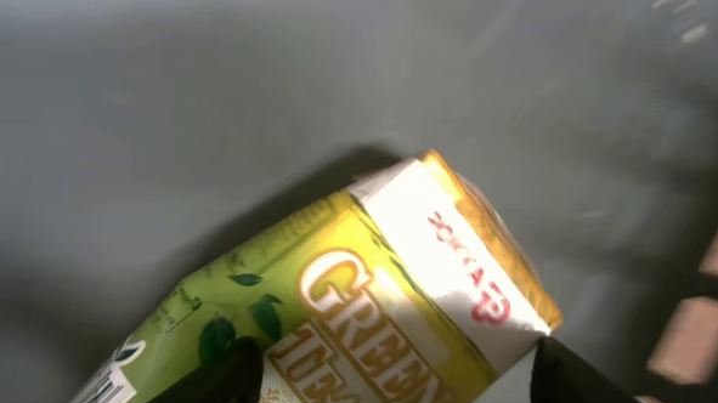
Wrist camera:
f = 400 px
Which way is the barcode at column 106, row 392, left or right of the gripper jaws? Left.
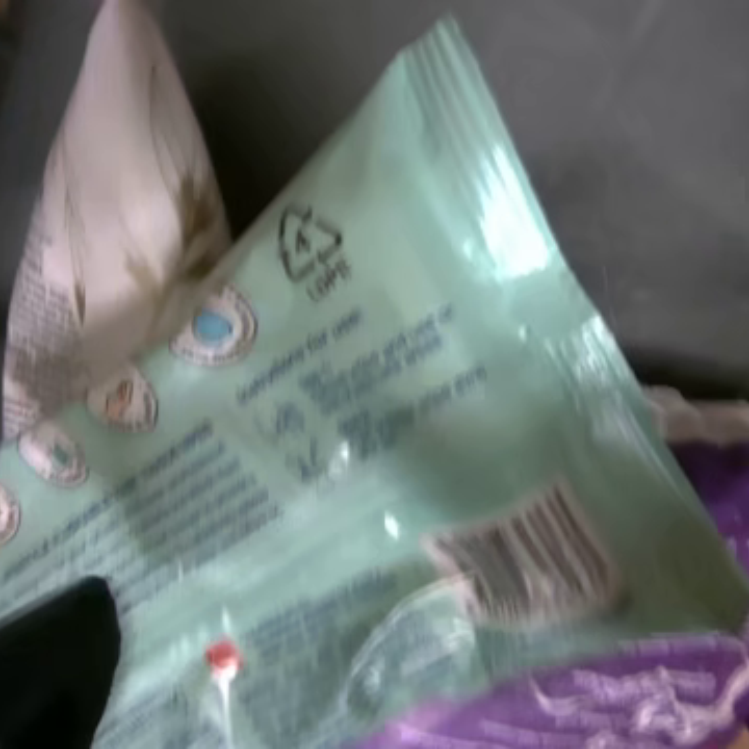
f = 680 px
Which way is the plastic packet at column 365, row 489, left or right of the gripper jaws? Left.
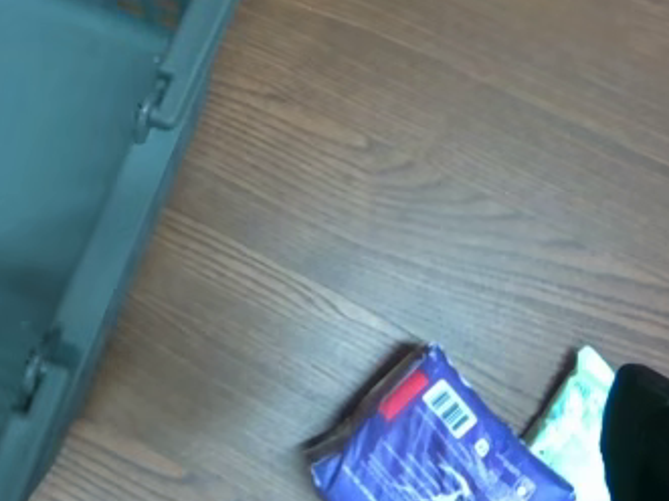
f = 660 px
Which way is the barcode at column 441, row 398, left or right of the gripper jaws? Right.
